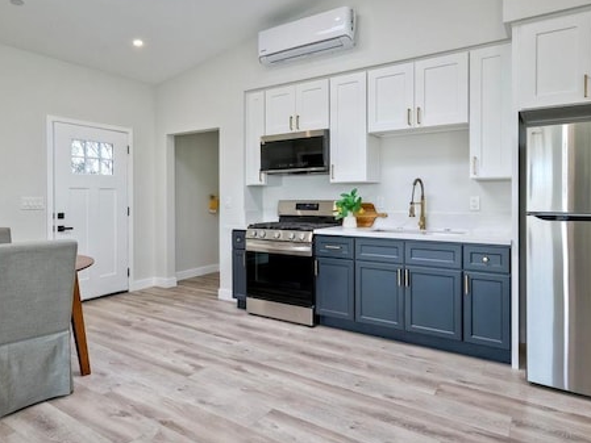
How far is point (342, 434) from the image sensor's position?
83.5 inches

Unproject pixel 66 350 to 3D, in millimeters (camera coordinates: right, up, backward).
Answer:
(-1377, -771, -2399)

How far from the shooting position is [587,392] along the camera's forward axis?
8.40ft

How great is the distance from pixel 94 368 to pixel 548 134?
10.9 feet

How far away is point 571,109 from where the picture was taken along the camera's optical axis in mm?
2934

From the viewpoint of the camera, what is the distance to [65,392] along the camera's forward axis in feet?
7.86

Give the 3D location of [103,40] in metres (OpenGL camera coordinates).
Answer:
(-1.97, 1.86, -3.96)

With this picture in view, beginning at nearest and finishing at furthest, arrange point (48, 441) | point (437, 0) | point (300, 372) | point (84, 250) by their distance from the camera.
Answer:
point (48, 441) < point (300, 372) < point (437, 0) < point (84, 250)

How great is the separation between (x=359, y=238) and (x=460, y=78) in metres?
1.53

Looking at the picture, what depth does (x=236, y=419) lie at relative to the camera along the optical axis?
2220 millimetres

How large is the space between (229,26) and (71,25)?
151 centimetres

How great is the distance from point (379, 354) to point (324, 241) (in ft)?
3.45

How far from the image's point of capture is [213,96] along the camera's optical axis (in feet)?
15.5

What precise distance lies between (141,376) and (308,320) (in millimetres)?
1589

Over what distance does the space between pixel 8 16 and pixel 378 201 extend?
373cm

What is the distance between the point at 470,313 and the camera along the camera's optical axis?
3094 mm

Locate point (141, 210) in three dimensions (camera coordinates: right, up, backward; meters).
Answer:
(-1.99, 0.14, -5.14)

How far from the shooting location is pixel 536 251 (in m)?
2.66

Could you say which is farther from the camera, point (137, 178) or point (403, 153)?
point (137, 178)

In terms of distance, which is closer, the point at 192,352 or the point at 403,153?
the point at 192,352

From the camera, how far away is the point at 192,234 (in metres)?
6.00

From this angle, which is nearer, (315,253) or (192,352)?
(192,352)

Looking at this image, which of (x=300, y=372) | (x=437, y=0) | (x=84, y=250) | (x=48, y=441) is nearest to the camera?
(x=48, y=441)
